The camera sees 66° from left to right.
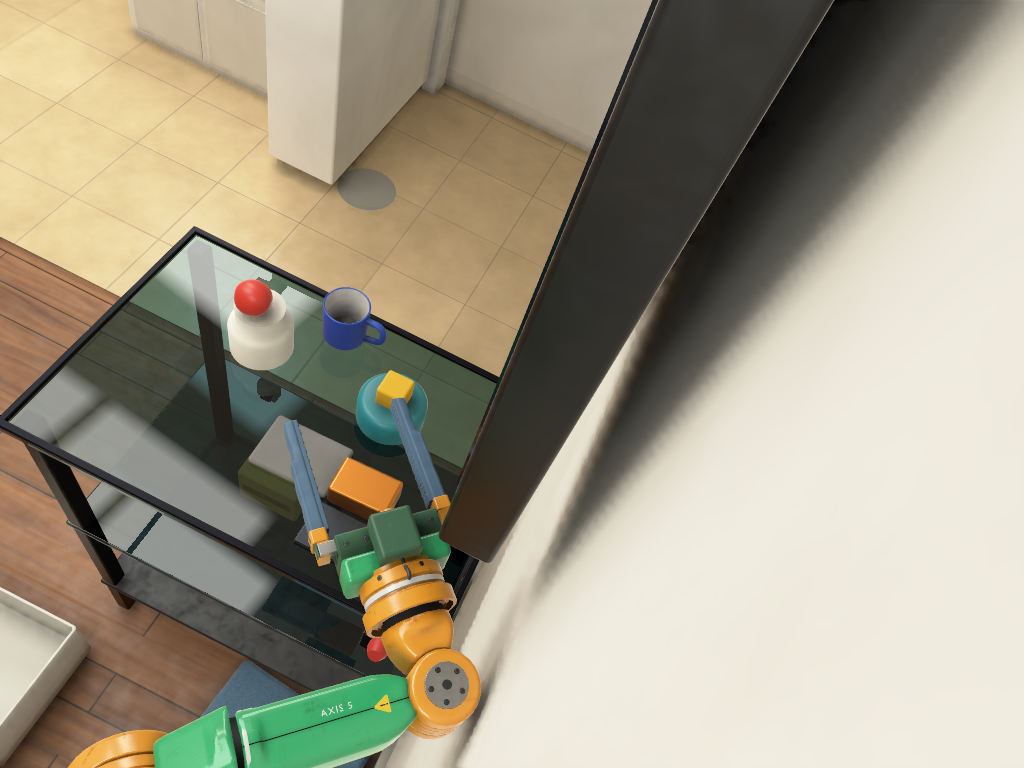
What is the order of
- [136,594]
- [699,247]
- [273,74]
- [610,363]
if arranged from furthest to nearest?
[273,74]
[136,594]
[699,247]
[610,363]

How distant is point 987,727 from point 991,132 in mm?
132

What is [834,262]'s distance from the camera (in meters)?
0.236

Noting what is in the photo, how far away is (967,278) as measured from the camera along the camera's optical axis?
14.6cm

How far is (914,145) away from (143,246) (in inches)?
97.46

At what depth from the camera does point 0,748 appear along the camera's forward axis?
1540mm

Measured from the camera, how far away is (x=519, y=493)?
46.6 centimetres

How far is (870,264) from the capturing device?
0.203m

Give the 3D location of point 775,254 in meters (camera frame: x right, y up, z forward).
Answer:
(0.109, 0.054, 0.324)

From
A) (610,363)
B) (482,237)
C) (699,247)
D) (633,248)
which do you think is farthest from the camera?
(482,237)

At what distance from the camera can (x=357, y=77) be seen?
2375mm

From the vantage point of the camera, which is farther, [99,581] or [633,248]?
[99,581]

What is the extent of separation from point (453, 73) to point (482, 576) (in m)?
2.186

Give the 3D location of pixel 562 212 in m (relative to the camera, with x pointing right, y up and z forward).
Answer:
(0.184, 0.625, 2.851)

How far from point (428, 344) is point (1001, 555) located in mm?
1263

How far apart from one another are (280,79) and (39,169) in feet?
2.640

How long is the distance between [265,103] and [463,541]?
8.685 feet

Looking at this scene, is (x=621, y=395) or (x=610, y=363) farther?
(x=621, y=395)

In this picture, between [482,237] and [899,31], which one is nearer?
[899,31]

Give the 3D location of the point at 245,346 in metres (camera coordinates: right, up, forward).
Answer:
(-0.408, 0.057, 1.197)

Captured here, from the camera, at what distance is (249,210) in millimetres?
2514

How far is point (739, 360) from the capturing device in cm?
29.5

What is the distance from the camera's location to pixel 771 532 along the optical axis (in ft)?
0.592
